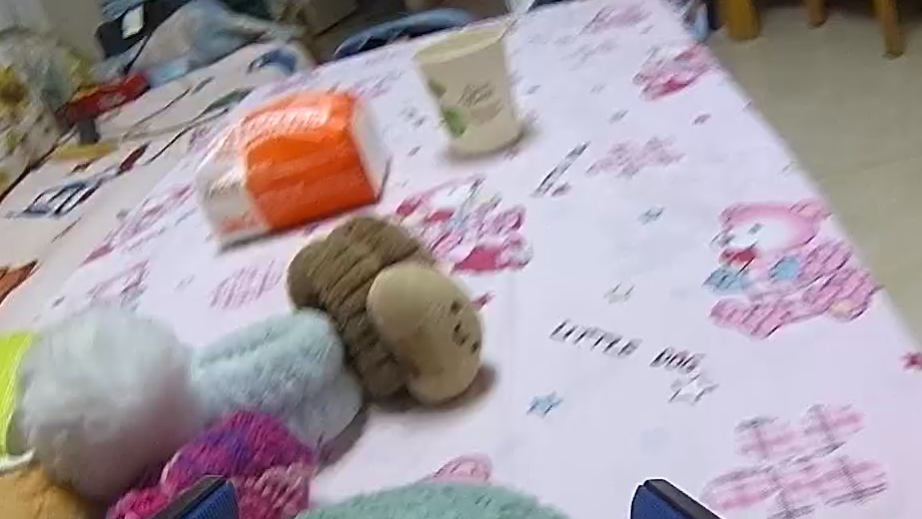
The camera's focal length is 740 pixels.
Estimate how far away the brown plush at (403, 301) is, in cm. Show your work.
True size ≈ 4.4 cm
Edges: (345, 349), (441, 272)
Size in pixels = sqrt((441 - 345)^2 + (349 - 272)^2) = 123 px
Distance from the camera = focal length * true size / size in pixels = 740 * 4.4 / 123 = 26.5 cm
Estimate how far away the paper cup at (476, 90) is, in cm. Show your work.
True size ≈ 4.8 cm
Edges: (435, 98), (510, 84)
Size in pixels = sqrt((510 - 435)^2 + (98 - 84)^2) = 76 px
Distance from the camera = focal length * true size / size in pixels = 740 * 4.8 / 76 = 46.7 cm
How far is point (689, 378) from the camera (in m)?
0.235
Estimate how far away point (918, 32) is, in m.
1.420
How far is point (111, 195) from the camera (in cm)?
102.1
